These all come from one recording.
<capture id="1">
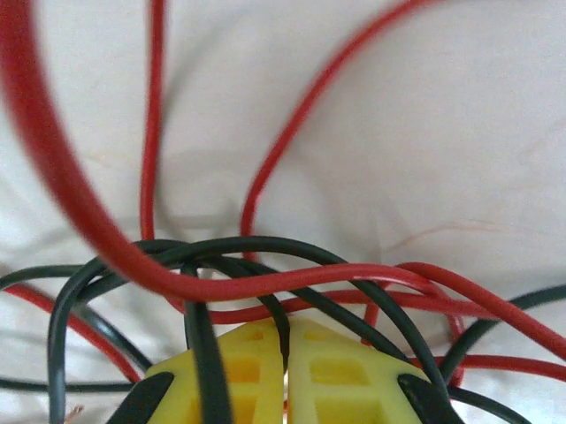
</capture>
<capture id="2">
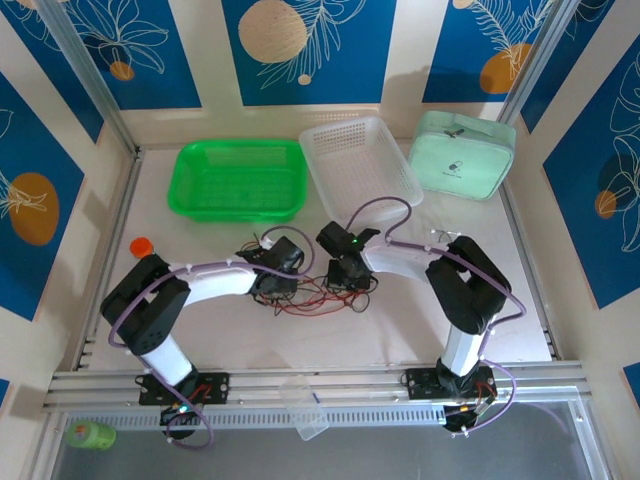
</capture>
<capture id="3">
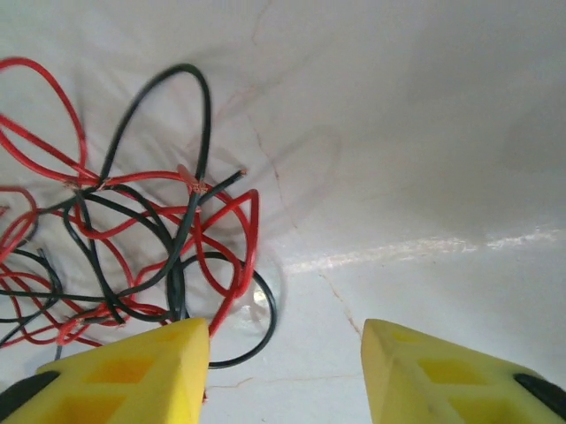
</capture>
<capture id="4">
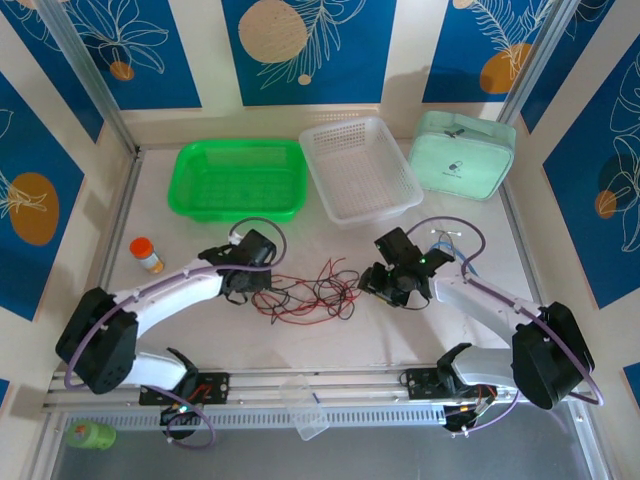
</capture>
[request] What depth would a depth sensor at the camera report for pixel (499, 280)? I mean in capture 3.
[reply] approx. 4.7 inches
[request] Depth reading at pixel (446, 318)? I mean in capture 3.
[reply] approx. 5.3 inches
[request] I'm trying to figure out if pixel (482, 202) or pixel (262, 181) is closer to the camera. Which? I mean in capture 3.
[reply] pixel (482, 202)
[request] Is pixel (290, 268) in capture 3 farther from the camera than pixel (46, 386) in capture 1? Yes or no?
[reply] yes
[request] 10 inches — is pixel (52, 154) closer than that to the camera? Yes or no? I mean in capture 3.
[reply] yes
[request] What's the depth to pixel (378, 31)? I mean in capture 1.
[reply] approx. 2.7 inches
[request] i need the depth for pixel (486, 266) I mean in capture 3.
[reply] approx. 4.7 inches
